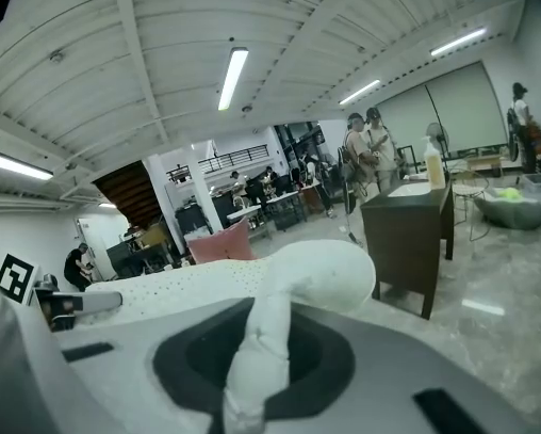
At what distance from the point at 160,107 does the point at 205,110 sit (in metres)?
0.851

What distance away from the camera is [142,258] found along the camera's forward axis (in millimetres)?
2411

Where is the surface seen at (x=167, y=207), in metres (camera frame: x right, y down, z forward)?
(-2.355, -0.230, 3.295)

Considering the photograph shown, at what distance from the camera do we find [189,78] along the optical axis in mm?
1605

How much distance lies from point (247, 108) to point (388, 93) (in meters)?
4.209

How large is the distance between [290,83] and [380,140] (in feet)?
6.706

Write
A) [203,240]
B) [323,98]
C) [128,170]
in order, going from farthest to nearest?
[323,98], [128,170], [203,240]

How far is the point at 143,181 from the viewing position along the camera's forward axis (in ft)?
10.370

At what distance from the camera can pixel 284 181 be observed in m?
4.186

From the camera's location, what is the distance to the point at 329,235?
2.600 m

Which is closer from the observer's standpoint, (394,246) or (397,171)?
(394,246)

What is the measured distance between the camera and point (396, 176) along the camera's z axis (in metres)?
1.864

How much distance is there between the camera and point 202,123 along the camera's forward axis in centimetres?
290.2

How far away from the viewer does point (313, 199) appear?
4130 millimetres

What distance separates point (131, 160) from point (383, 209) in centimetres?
382.0

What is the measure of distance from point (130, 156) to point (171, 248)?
6.820 ft

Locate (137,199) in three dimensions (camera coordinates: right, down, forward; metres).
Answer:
(-3.323, -0.449, 3.316)

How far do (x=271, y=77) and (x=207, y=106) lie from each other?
119.8cm

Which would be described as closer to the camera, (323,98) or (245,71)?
(245,71)

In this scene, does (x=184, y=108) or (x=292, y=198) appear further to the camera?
(x=292, y=198)

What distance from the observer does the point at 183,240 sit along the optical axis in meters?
3.224

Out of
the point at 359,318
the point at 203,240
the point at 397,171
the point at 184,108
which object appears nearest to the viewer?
the point at 359,318

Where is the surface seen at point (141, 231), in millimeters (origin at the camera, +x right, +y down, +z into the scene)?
(-2705, 304, 2788)
